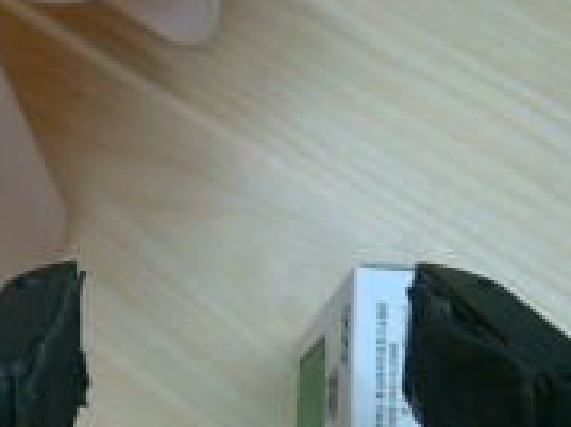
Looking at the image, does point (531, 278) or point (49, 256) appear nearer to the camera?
point (49, 256)

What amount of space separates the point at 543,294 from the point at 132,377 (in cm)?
15.8

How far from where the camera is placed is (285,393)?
0.824 ft

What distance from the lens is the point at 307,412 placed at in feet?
0.724

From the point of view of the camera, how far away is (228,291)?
26.2 cm

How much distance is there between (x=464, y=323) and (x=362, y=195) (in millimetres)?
194

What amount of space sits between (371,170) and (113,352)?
0.408 feet

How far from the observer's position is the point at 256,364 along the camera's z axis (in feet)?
0.831

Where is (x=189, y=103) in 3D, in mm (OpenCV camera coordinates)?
(-40, -45, 288)

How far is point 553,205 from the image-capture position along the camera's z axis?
0.949 feet

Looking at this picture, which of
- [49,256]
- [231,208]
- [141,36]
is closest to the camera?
[49,256]

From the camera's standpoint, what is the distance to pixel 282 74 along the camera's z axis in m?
0.297

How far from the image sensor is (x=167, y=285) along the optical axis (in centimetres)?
26.0

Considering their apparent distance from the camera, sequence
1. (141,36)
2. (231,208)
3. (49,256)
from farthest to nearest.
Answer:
(141,36) → (231,208) → (49,256)

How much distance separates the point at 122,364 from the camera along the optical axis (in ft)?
0.811

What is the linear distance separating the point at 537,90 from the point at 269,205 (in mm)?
122

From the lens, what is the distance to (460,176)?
0.289 metres

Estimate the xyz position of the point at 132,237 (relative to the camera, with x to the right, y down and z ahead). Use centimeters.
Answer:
(-6.0, 0.9, 26.5)

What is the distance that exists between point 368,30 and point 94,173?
0.432ft

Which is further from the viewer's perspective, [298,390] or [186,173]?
[186,173]

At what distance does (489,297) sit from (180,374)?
176 mm

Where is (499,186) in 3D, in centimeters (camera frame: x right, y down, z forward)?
(8.3, -1.0, 29.0)
